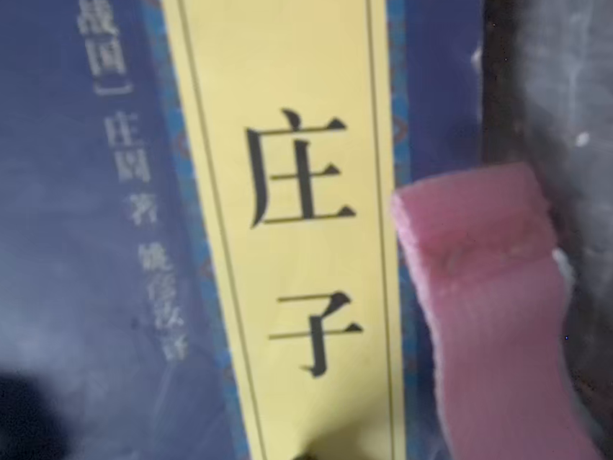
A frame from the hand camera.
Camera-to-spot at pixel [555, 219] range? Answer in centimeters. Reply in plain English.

I'd say 6.7 cm.

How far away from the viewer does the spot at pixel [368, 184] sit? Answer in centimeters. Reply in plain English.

The camera is 7.3 cm from the spot at pixel [368, 184].

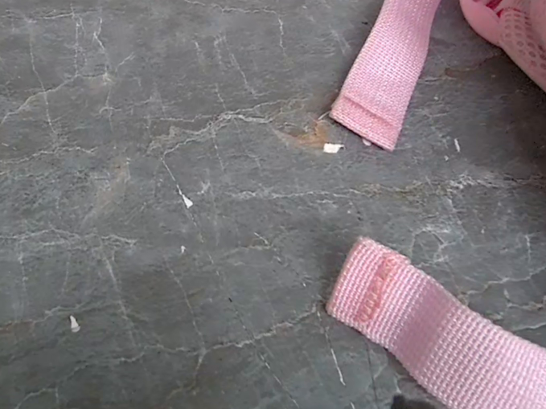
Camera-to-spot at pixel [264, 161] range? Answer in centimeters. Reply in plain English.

I'd say 19.8 cm.

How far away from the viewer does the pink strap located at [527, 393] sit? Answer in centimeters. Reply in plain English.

The camera is 16.0 cm from the pink strap located at [527, 393].

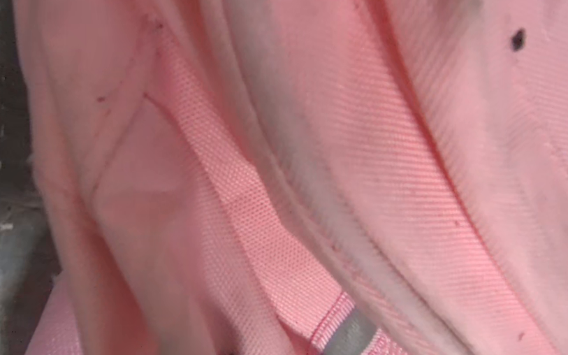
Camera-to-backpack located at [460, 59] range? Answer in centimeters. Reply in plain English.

I'd say 7.5 cm.

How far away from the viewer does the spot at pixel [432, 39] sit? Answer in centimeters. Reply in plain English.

The camera is 7.3 cm from the spot at pixel [432, 39].

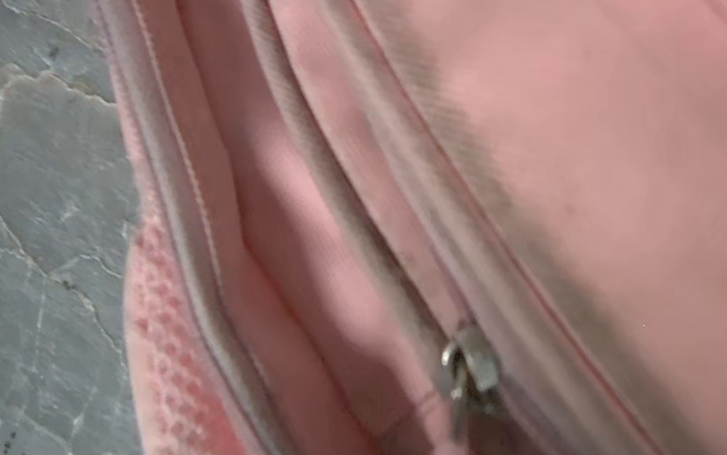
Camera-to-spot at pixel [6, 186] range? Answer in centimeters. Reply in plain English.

I'd say 20.6 cm.

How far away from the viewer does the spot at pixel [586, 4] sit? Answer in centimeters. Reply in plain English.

The camera is 7.3 cm from the spot at pixel [586, 4].

